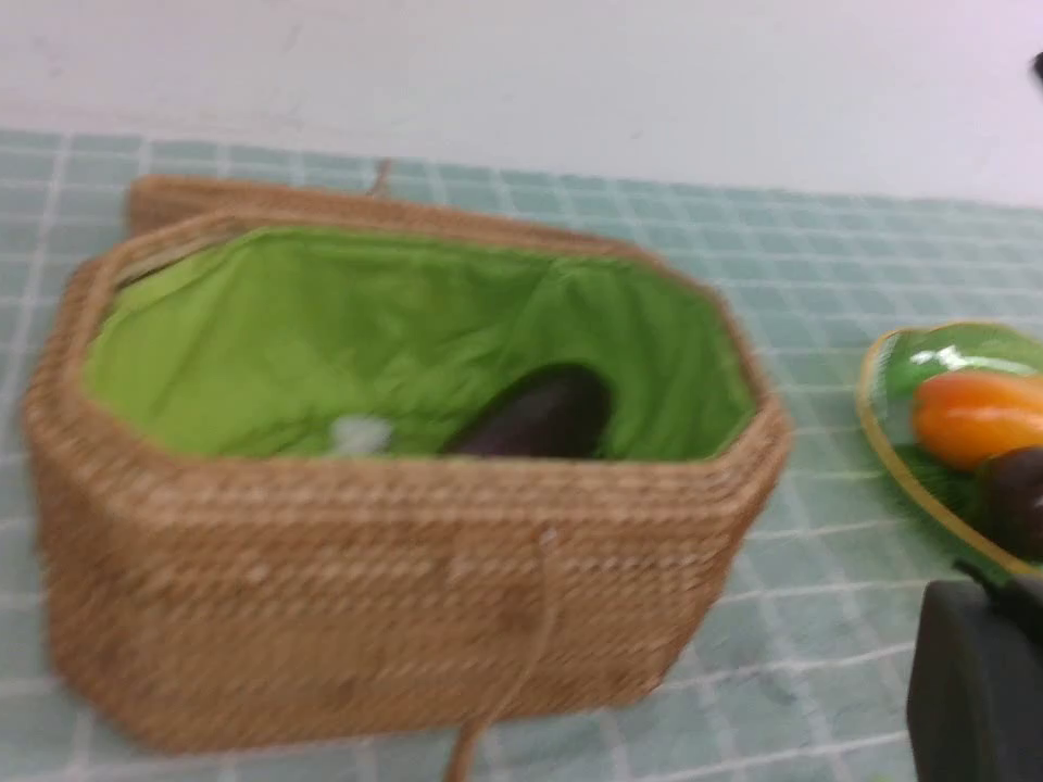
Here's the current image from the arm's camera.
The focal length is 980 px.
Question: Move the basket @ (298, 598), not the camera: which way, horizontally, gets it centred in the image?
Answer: right

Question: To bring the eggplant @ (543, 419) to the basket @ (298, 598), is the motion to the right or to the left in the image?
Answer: left

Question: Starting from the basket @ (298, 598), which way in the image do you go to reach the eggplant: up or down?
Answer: up

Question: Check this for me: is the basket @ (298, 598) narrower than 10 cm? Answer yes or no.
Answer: no

